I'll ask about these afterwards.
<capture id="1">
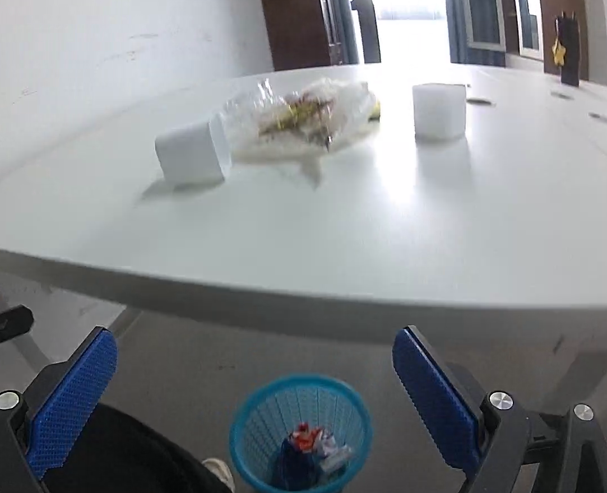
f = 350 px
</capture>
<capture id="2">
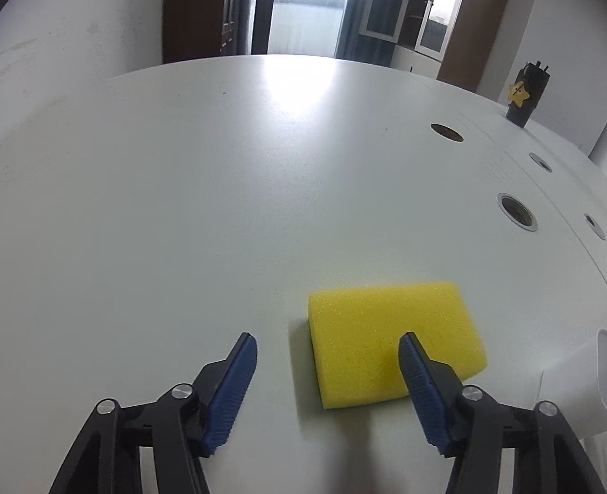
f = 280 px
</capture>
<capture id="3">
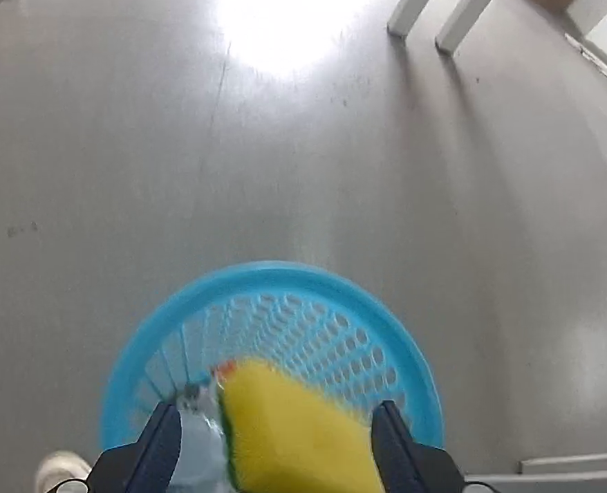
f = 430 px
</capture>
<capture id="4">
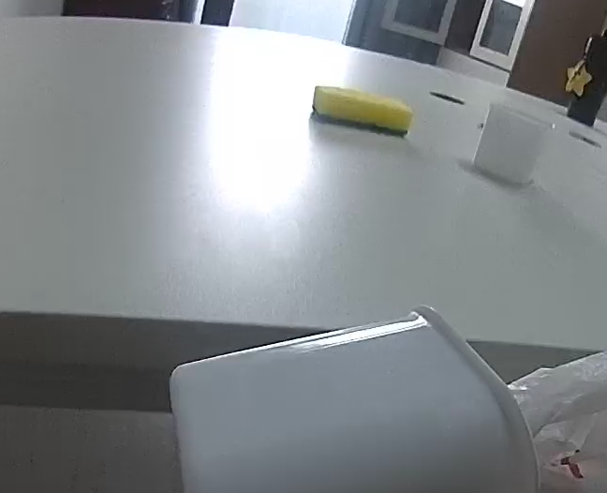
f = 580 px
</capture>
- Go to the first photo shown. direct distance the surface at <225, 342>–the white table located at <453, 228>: 101 centimeters
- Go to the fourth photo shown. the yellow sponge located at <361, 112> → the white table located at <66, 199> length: 32 centimeters
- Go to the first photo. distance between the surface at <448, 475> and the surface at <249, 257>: 81 centimeters
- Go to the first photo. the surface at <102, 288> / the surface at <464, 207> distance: 28 centimeters
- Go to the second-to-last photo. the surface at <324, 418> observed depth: 17 centimeters
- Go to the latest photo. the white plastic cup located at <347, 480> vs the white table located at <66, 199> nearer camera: The white plastic cup
